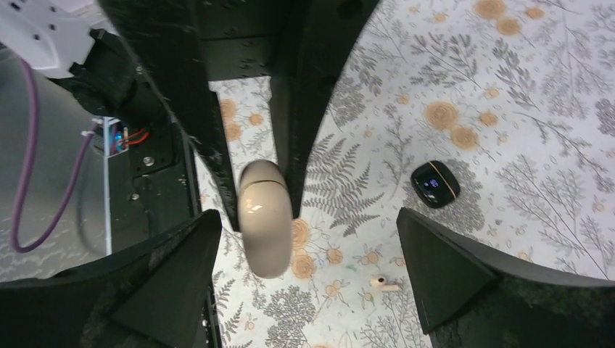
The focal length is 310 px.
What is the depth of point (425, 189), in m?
0.352
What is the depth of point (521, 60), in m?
0.399
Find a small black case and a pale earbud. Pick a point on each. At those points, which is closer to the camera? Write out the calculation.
Small black case: at (432, 177), depth: about 35.2 cm
Pale earbud: at (263, 206), depth: about 12.9 cm
Depths: 12.9 < 35.2
Closer to the camera: pale earbud
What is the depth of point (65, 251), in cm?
44.0
